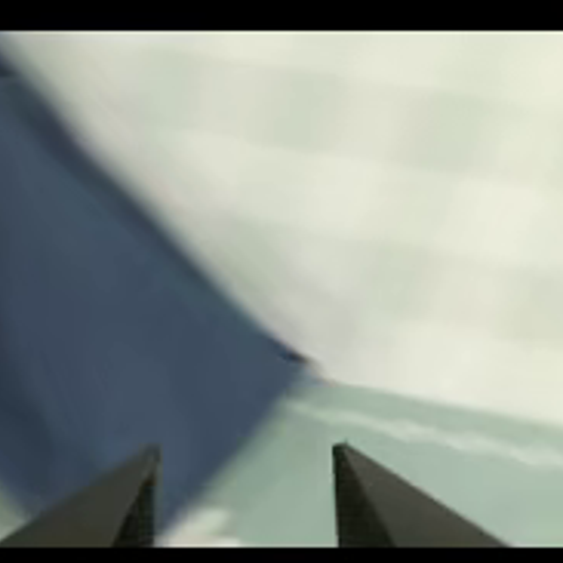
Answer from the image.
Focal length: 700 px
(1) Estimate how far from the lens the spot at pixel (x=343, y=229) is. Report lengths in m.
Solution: approx. 0.389 m
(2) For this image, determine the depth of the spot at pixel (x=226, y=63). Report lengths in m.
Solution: approx. 0.399 m
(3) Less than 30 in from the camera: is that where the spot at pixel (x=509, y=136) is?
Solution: yep
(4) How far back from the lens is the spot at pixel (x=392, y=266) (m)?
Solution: approx. 0.383 m
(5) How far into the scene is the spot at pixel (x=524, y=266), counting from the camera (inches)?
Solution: approx. 14.5 in
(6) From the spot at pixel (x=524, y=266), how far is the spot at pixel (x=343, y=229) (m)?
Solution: approx. 0.095 m
